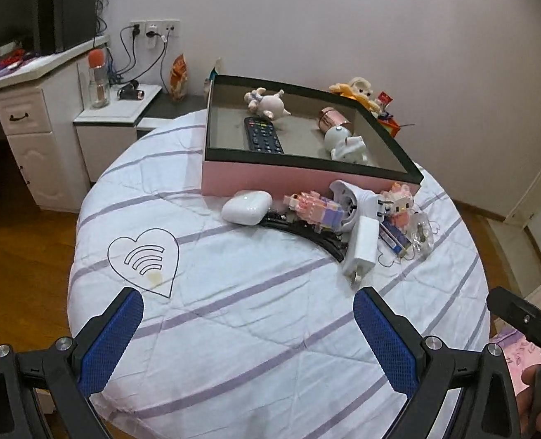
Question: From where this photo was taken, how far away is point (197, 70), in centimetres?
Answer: approximately 102.6 centimetres

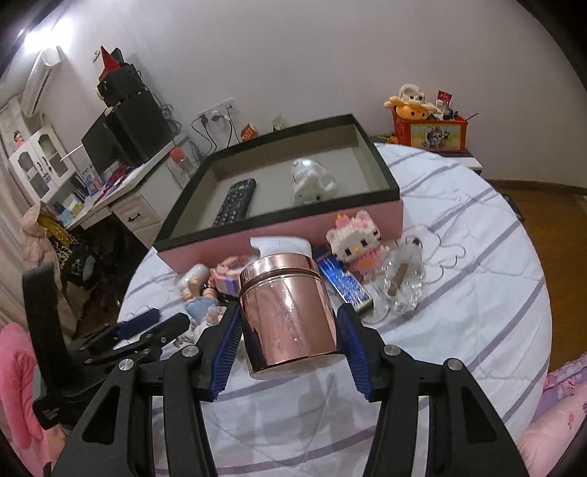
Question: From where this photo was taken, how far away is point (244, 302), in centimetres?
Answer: approximately 10.4 centimetres

